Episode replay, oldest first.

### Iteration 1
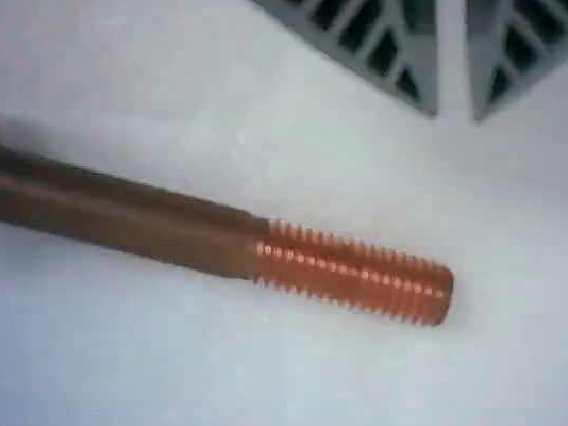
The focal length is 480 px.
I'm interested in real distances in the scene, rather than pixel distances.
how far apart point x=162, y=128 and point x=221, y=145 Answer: 0.9 inches

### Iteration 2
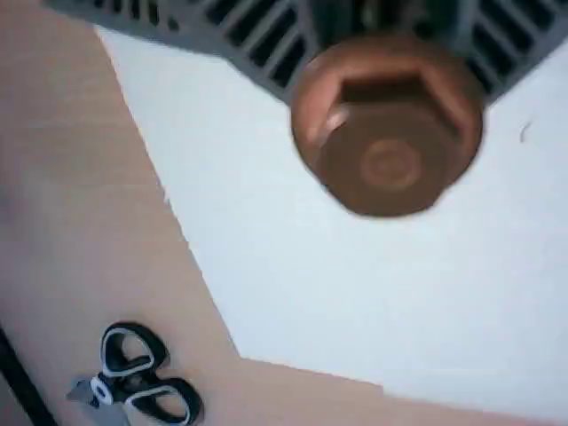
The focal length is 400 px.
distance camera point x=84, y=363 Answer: 8.3 inches
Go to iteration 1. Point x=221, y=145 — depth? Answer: 6.4 inches
